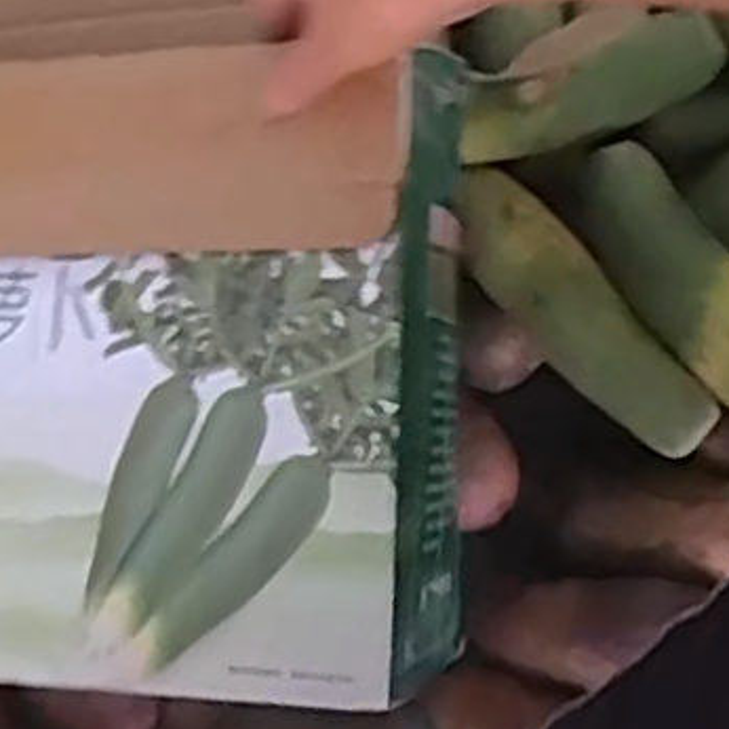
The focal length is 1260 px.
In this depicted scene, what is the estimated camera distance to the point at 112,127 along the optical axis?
1.816 feet

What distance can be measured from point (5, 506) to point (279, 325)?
0.464 feet

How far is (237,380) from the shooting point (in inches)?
20.45

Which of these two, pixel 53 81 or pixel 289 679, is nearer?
pixel 289 679

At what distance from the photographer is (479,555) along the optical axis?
2.373 feet

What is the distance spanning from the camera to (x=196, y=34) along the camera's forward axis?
0.660 meters

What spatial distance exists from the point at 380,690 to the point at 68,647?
0.129 metres

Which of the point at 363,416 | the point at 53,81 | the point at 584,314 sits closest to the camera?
the point at 363,416

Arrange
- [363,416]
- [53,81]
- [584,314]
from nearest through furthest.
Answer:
[363,416]
[53,81]
[584,314]

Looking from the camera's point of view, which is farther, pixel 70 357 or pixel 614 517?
pixel 614 517

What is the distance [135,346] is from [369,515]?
0.405ft

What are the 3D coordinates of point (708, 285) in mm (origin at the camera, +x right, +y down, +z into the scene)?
(188, -43, 684)

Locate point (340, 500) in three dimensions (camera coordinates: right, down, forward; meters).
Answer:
(-0.010, 0.053, 0.507)

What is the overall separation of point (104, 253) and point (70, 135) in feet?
0.188

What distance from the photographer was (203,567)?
518mm

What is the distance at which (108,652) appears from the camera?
519 millimetres

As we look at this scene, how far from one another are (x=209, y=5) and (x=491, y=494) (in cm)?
31.0

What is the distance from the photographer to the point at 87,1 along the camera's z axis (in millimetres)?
695

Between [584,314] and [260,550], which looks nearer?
[260,550]

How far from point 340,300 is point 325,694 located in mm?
153

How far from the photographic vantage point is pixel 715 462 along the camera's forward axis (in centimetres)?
72.9

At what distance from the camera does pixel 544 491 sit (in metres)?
0.728

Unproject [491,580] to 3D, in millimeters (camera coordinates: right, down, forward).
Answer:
(71, 119, 715)
